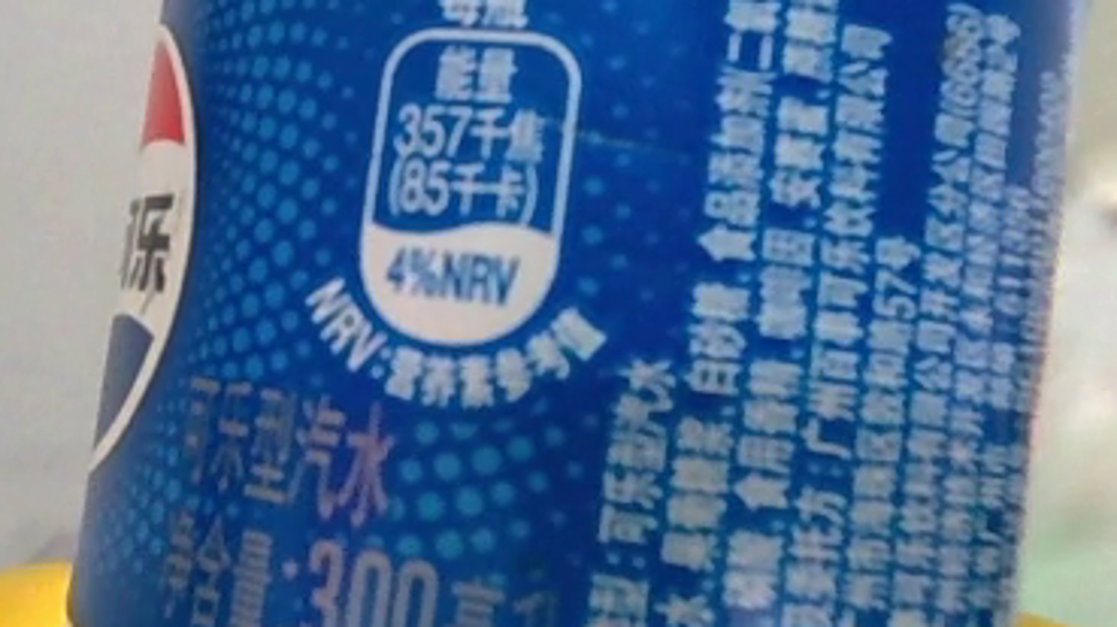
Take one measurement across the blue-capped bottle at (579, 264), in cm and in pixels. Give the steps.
Real size ≈ 5.1 cm
Endpoints: (134, 202), (1039, 330)
Size in the image = sqrt((1039 - 134)^2 + (330 - 202)^2) = 914 px
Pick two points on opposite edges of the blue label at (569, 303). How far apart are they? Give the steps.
Real size ≈ 5.2 cm
Endpoints: (127, 238), (1035, 372)
Size in the image = sqrt((1035 - 127)^2 + (372 - 238)^2) = 918 px
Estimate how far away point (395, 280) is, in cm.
5.7
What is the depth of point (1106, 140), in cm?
47.3
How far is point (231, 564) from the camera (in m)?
0.059
